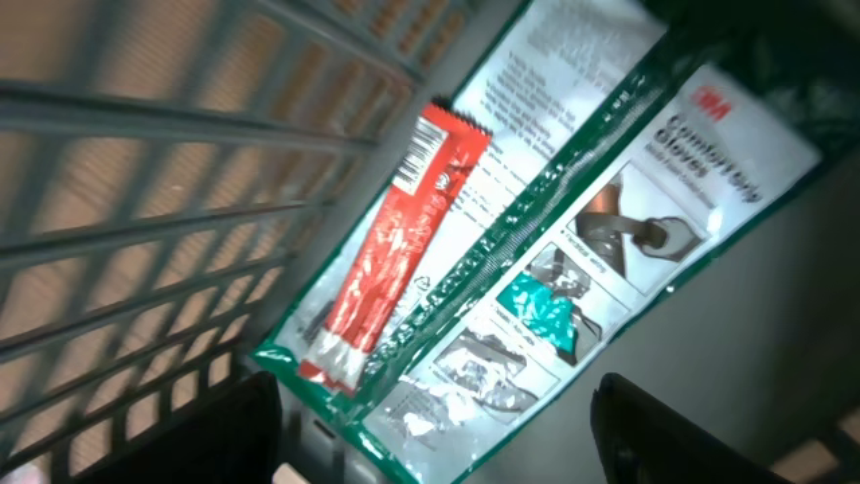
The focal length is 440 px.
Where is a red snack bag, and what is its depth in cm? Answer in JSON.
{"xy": [449, 143], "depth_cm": 19.4}
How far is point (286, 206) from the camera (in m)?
0.176
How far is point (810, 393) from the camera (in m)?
0.193
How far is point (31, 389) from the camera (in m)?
0.129
